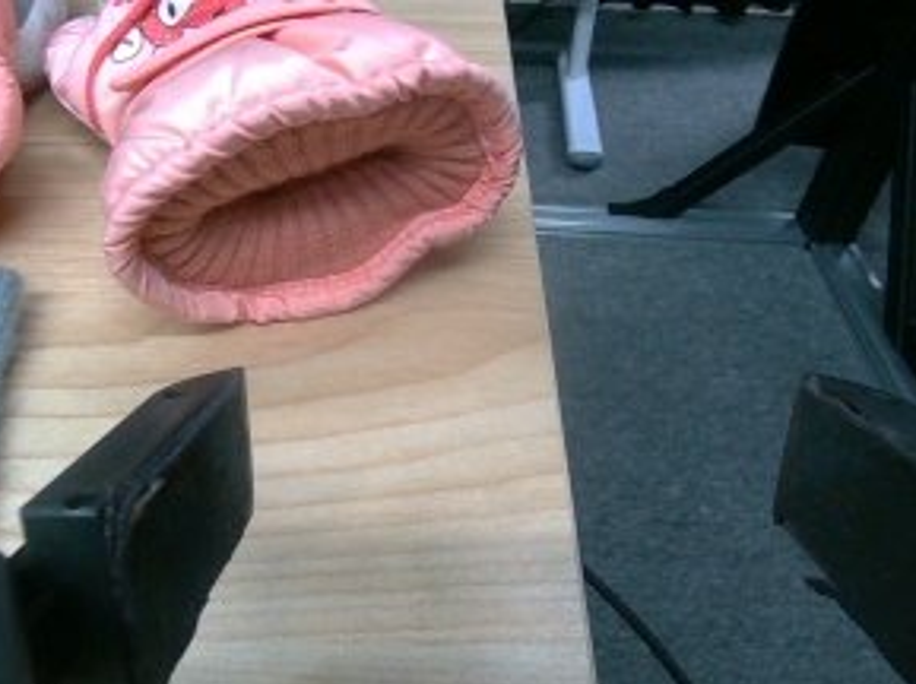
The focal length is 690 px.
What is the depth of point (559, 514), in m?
0.138
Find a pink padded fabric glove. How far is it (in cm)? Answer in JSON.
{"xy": [315, 134], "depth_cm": 14.3}
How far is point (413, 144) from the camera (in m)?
0.159
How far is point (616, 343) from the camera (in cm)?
105.4
